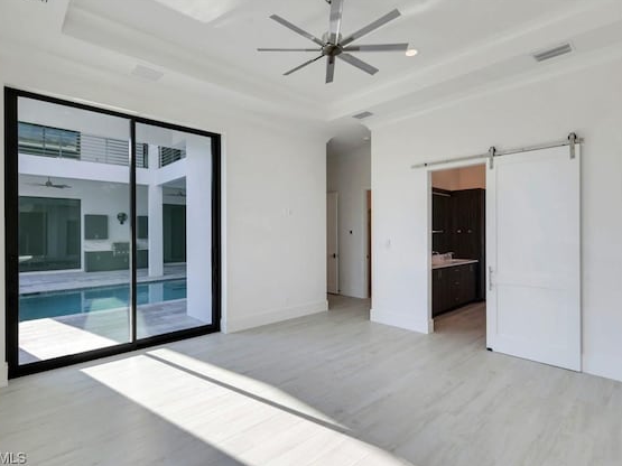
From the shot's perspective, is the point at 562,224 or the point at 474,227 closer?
the point at 562,224

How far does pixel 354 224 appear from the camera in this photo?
7602 mm

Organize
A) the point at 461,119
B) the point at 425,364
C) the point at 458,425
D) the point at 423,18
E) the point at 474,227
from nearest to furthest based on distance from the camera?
the point at 458,425, the point at 423,18, the point at 425,364, the point at 461,119, the point at 474,227

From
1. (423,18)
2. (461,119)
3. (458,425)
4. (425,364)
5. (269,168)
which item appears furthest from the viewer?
(269,168)

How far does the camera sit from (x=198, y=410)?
2.74 metres

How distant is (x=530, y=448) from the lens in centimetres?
227

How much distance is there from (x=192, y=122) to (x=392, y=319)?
4128mm

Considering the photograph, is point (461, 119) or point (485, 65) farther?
point (461, 119)

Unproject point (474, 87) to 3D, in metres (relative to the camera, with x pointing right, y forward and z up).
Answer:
(2.01, 4.15, 1.79)

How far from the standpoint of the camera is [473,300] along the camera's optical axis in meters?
6.82

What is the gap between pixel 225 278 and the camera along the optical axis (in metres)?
4.87

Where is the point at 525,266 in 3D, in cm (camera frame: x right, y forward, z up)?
(247, 390, -38)

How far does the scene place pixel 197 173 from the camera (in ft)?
16.9

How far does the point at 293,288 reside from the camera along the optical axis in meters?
5.71

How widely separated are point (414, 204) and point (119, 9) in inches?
162

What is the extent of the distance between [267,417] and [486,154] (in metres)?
3.86

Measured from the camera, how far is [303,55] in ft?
12.4

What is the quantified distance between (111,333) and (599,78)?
6.28m

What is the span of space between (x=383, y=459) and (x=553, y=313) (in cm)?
274

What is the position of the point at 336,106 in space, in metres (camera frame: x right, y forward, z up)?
(0.40, 5.20, 1.96)

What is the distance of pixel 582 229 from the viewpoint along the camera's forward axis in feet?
11.5

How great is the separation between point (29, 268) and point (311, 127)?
168 inches
